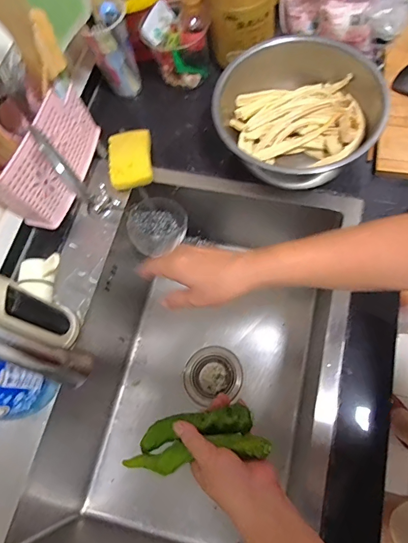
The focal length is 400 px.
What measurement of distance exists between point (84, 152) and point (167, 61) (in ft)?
0.74

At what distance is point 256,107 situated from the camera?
0.63 meters

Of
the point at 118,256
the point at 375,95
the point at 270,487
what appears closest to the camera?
the point at 270,487

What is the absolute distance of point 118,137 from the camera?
2.162 feet

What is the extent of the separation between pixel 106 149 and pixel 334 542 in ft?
2.13

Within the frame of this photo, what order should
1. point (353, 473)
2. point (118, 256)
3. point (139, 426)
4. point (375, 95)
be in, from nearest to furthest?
point (353, 473) < point (375, 95) < point (139, 426) < point (118, 256)

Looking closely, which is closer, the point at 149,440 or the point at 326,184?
the point at 149,440

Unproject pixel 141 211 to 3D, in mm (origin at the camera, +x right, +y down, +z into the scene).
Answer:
(-105, -105, 690)

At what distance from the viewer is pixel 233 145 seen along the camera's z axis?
537 mm

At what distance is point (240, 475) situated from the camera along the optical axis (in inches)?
15.90

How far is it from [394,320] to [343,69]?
390mm

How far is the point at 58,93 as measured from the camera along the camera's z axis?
1.835 feet

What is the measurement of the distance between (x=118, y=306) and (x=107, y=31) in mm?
471

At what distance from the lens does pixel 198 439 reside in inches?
16.91

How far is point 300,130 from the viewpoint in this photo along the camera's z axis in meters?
0.61

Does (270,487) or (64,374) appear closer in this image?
(64,374)

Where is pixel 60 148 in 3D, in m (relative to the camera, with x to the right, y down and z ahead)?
(-0.199, -0.176, 0.572)

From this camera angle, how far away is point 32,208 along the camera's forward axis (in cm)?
56.6

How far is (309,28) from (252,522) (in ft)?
2.41

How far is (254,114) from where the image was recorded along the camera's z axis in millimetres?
629

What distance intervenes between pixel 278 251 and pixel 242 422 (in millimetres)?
201

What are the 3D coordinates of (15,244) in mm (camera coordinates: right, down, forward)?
(-282, -43, 628)

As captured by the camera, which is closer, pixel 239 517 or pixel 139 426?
pixel 239 517
